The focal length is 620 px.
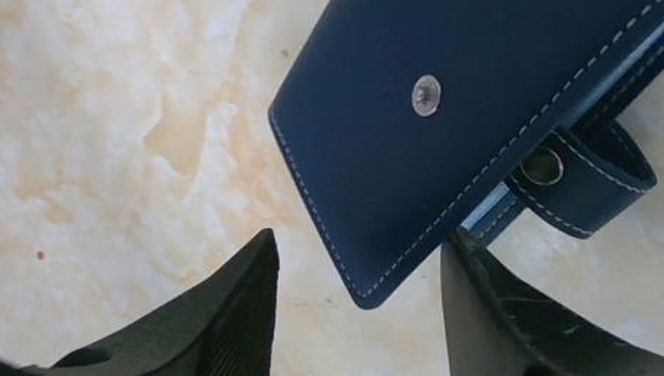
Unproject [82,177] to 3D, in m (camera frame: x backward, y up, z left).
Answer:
(-0.296, 0.005, 0.117)

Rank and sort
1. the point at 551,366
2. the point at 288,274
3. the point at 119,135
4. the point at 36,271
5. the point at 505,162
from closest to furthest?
the point at 551,366 → the point at 505,162 → the point at 288,274 → the point at 119,135 → the point at 36,271

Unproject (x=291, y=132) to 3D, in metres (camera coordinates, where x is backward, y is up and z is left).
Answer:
(-0.172, 0.015, 0.011)

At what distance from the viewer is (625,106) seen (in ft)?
0.459

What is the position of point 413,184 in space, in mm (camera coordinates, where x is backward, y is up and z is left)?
(-139, 1, -18)

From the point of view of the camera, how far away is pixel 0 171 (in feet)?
1.121

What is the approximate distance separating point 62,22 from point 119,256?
0.109m

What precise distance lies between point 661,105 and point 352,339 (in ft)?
0.437

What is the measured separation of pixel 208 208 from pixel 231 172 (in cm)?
2.4

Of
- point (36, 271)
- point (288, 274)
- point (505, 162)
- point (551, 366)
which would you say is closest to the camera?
point (551, 366)

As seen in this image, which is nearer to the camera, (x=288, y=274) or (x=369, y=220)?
(x=369, y=220)

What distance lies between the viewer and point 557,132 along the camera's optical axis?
12.5 centimetres

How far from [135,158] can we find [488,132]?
7.24 inches

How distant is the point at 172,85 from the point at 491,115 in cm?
14.9

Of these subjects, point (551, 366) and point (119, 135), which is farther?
point (119, 135)

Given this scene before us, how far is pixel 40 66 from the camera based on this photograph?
28.6 cm

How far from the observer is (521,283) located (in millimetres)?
105

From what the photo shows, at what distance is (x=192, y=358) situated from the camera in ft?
0.257

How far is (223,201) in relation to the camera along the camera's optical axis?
24.2cm

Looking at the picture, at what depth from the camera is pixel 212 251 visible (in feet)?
0.842

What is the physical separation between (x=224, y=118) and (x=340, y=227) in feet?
0.286

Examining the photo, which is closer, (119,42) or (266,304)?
(266,304)

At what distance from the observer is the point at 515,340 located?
8.2 cm
